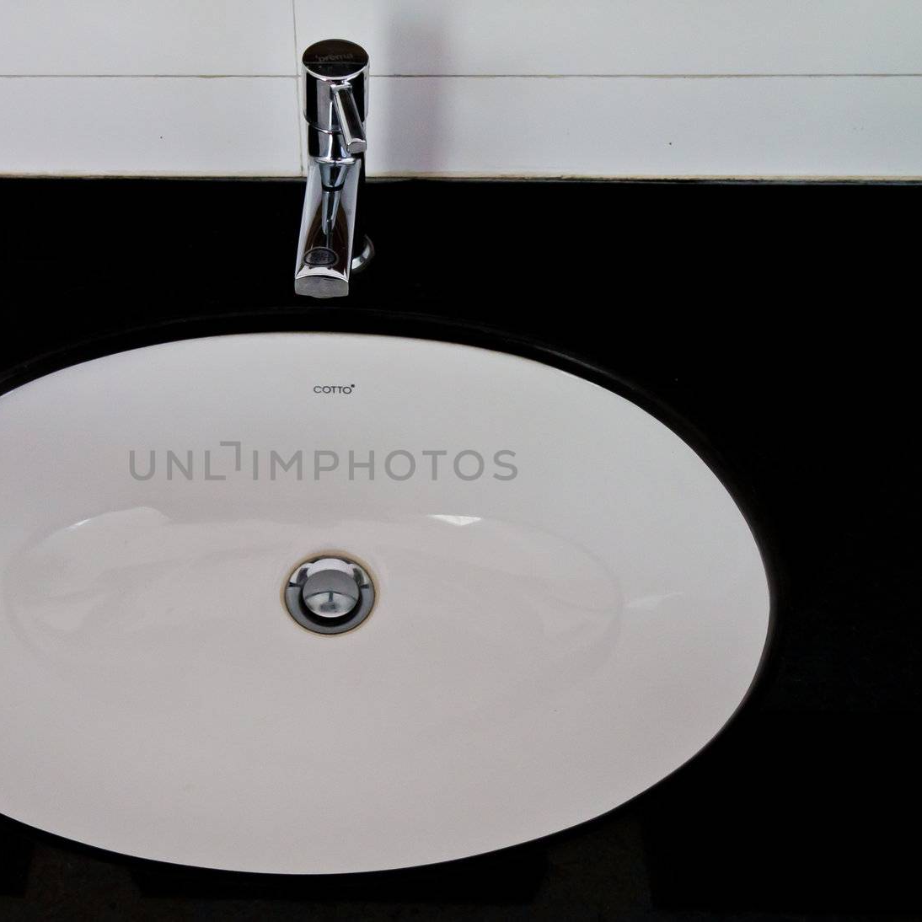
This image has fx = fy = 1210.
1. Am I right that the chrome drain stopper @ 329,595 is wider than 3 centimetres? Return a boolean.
true
